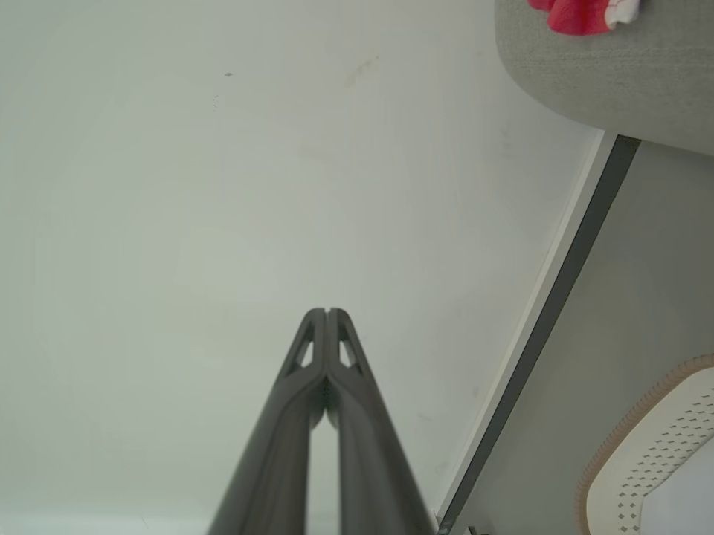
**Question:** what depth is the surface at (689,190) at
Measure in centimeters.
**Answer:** About 50.2 centimeters.

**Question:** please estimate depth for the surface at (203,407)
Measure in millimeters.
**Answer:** About 699 millimeters.

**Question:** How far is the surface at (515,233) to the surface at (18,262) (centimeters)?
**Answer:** About 80.4 centimeters.

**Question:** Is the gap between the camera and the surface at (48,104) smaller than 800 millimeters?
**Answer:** Yes.

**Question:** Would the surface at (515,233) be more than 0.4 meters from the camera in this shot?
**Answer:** Yes.

